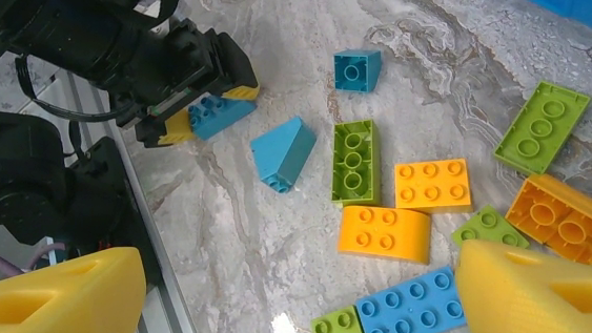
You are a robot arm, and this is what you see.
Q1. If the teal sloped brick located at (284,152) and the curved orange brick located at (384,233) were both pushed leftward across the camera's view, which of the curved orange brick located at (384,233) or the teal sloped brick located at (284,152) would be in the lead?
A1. the teal sloped brick

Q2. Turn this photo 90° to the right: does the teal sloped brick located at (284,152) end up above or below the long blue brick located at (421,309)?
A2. above

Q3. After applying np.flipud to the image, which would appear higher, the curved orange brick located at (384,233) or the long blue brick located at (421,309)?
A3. the long blue brick

